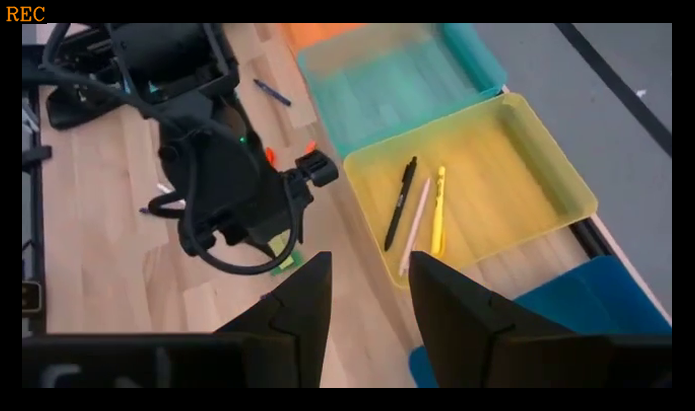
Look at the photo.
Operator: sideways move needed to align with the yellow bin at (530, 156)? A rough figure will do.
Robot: 24 cm right
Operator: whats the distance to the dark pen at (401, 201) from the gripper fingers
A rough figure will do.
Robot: 36 cm
